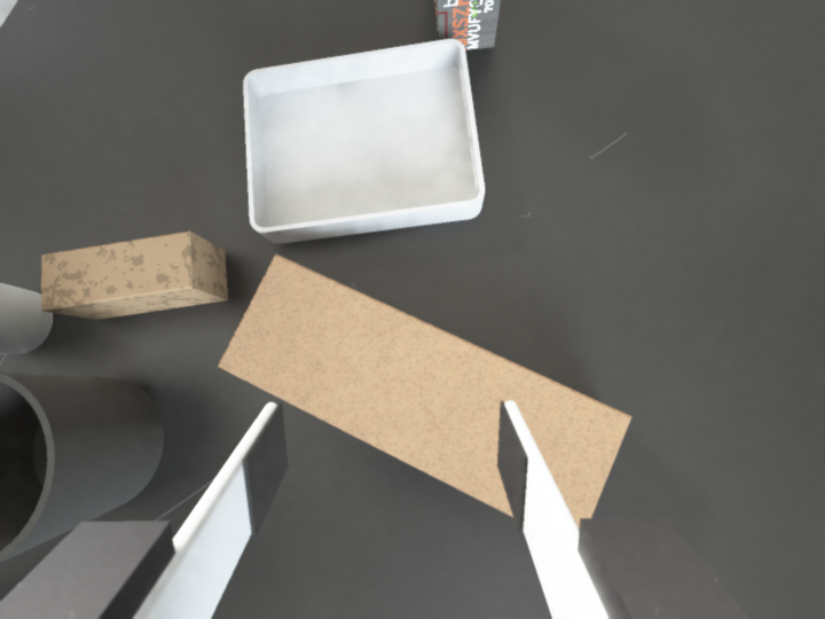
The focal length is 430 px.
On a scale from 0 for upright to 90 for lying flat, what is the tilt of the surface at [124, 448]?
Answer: roughly 3°
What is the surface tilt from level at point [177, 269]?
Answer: roughly 0°
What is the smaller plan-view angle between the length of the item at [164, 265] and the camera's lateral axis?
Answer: roughly 8°
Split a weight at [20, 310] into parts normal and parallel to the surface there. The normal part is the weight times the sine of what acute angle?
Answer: roughly 2°
